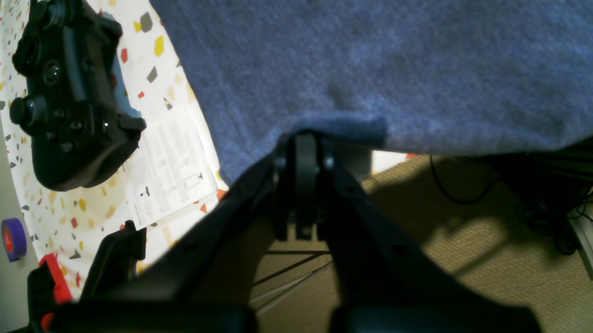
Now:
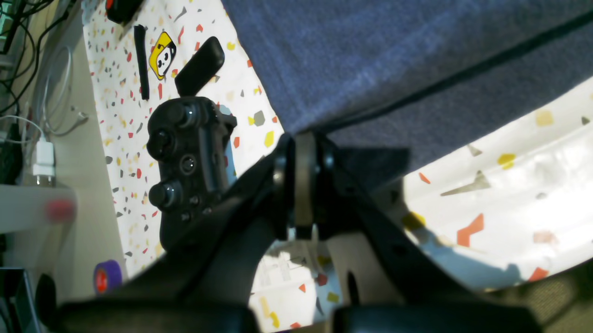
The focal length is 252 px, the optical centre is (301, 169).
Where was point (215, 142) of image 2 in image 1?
[88, 47]
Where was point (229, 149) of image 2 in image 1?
[116, 64]
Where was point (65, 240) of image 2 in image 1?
out of view
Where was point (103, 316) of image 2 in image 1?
on the gripper
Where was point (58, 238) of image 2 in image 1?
out of view
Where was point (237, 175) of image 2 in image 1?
[128, 94]
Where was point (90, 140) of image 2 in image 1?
out of view
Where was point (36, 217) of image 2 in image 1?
out of view
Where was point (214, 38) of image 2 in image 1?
out of view
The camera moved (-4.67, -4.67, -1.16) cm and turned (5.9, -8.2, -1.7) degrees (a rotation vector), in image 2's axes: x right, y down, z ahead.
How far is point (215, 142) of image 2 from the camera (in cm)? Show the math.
Same point in image 1: (88, 47)
Lens distortion: small
Without the rotation = (88, 47) rotated by (-5.9, 8.2, 1.7) degrees = (153, 83)
Parallax in x = 153 - 215 = -62 px
Pixels from centre = 153 - 301 = -148 px
Depth = (focal length * move right - pixels from centre * move ahead) / parallax = (252 * (-4.67) - (-148) * (-1.16)) / (-62) = (-1176.84 - 171.68) / (-62) = -1348.52 / (-62) = 21.8 cm
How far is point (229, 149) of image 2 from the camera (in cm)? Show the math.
Same point in image 1: (116, 64)
Lens distortion: small
Without the rotation = (116, 64) rotated by (-5.9, 8.2, 1.7) degrees = (174, 96)
Parallax in x = 174 - 229 = -55 px
Pixels from centre = 174 - 301 = -127 px
Depth = (focal length * move right - pixels from centre * move ahead) / parallax = (252 * (-4.67) - (-127) * (-1.16)) / (-55) = (-1176.84 - 147.32) / (-55) = -1324.16 / (-55) = 24.1 cm
